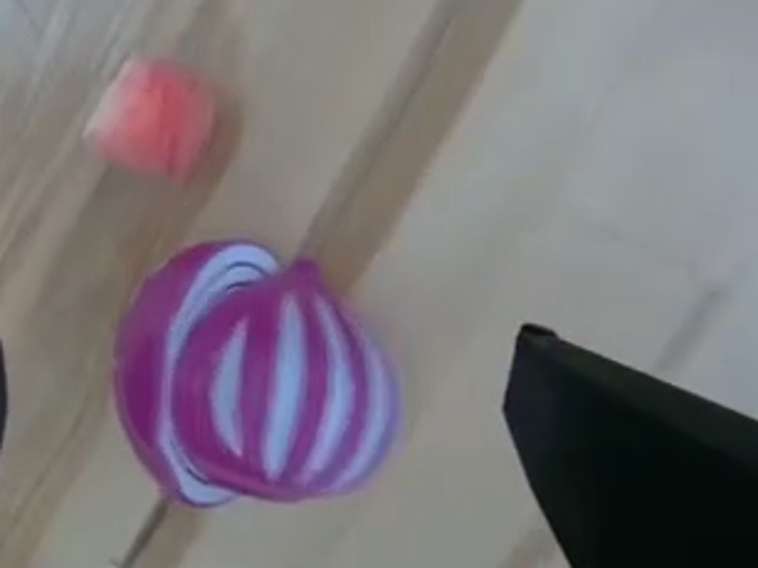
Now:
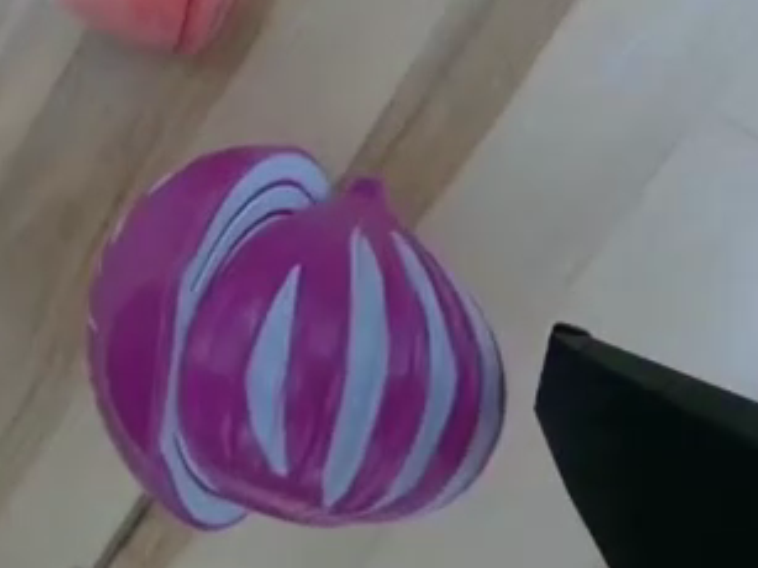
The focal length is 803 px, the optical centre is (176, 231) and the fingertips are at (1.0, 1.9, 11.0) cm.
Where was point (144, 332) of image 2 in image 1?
[146, 365]
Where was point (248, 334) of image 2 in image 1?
[213, 365]
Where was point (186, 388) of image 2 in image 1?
[176, 406]
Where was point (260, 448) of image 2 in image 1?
[225, 442]
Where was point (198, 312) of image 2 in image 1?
[181, 352]
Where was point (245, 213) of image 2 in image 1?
[215, 285]
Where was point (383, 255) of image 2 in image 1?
[305, 310]
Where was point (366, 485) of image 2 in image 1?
[296, 465]
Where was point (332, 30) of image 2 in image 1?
[278, 158]
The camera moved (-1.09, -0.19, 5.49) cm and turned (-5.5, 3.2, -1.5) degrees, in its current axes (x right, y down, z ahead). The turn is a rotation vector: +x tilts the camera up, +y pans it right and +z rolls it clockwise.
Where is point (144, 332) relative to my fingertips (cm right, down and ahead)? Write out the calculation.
Same point in image 1: (146, 365)
Lens distortion: small
Without the rotation = (146, 365) rotated by (5.5, -3.2, 1.5) degrees = (99, 286)
Shift in y = 286 - 332 = -46 px
Pixels from centre = 286 - 231 = 55 px
Depth = (focal length * move down - pixels from centre * move ahead) / shift = (803 * (-0.19) - 55 * 5.49) / (-46) = (-152.57 - 301.95) / (-46) = -454.52 / (-46) = 9.9 cm
Right of the camera = (x - centre x) * depth / focal length = (144 - 176) * 9.9 / 803 = -0.4 cm
Down from the camera = (y - centre y) * depth / focal length = (332 - 231) * 9.9 / 803 = 1.2 cm
From the fingertips = (right, down, depth) - fingertips = (-0.4, 1.2, 9.9) - (1.0, 1.9, 11.0) = (-1.4, -0.7, -1.1) cm
Would closing now pinch that exact spot? yes
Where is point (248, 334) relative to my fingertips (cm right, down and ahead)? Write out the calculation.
Same point in image 1: (213, 365)
Lens distortion: small
Without the rotation = (213, 365) rotated by (5.5, -3.2, 1.5) degrees = (165, 287)
Shift in x = 165 - 248 = -83 px
Pixels from centre = 165 - 176 = -11 px
Depth = (focal length * move right - pixels from centre * move ahead) / shift = (803 * (-1.09) - (-11) * 5.49) / (-83) = (-875.27 - (-60.39)) / (-83) = -814.88 / (-83) = 9.8 cm
Right of the camera = (x - centre x) * depth / focal length = (248 - 176) * 9.8 / 803 = 0.9 cm
Down from the camera = (y - centre y) * depth / focal length = (334 - 231) * 9.8 / 803 = 1.3 cm
From the fingertips = (right, down, depth) - fingertips = (0.9, 1.3, 9.8) - (1.0, 1.9, 11.0) = (-0.1, -0.6, -1.2) cm
Would closing now pinch that exact spot? yes
